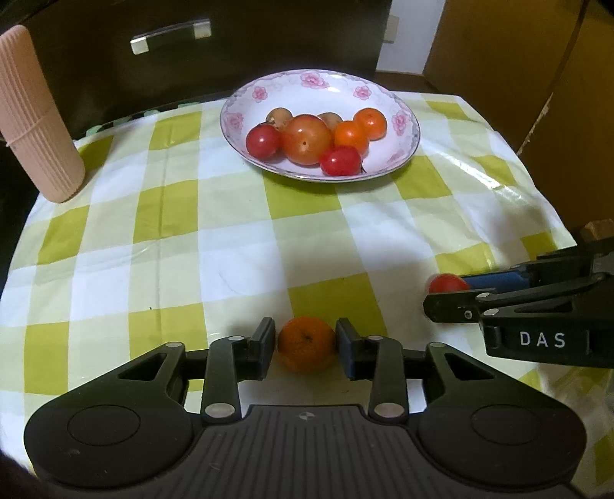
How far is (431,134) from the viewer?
0.280 m

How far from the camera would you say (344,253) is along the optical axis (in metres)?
0.207

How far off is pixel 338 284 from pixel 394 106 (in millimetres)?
203

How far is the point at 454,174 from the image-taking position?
0.842 feet

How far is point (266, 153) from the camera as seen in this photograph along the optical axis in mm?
212

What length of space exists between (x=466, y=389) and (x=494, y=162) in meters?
0.312

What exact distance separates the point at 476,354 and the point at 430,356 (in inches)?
4.76

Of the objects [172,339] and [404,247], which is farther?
[404,247]

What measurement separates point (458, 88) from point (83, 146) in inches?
36.35

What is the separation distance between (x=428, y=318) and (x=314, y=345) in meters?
0.091

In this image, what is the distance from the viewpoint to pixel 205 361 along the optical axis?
0.094m

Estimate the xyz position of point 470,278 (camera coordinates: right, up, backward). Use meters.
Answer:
(0.114, -0.012, -0.177)

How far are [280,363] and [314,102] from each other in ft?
0.877

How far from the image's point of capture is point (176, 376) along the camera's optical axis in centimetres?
7.8

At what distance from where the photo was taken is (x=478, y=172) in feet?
0.850

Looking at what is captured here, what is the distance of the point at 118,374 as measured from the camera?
6.9 cm

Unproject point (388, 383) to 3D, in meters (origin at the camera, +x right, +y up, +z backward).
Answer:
(0.023, -0.034, -0.072)

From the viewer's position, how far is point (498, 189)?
0.819 ft

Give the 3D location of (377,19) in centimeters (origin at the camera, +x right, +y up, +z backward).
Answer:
(9.5, 32.4, -27.5)

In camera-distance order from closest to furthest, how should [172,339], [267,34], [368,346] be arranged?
[368,346], [172,339], [267,34]

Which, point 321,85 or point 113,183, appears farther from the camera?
point 321,85

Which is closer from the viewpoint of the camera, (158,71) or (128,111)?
(158,71)

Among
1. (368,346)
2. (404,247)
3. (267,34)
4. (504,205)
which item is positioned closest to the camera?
(368,346)
